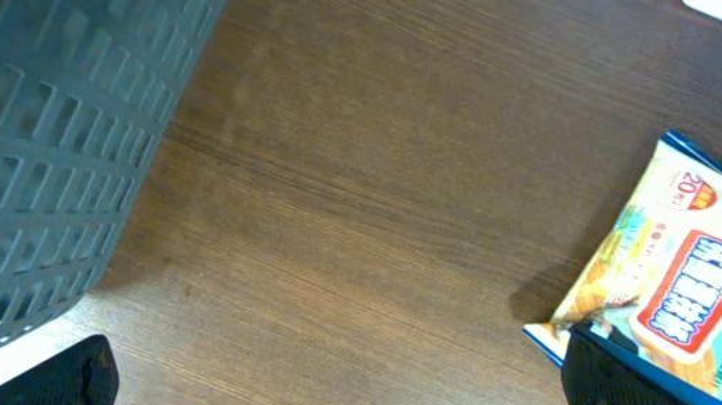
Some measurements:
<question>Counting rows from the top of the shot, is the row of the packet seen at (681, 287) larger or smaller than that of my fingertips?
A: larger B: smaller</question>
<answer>B</answer>
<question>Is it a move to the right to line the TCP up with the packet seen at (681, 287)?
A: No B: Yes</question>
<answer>B</answer>
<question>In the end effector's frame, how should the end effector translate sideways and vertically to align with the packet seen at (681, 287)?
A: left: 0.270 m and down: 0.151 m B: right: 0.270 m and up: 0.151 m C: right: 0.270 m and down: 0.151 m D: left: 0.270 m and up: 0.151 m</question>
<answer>C</answer>
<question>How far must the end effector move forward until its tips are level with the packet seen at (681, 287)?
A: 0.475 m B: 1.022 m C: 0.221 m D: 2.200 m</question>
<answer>C</answer>
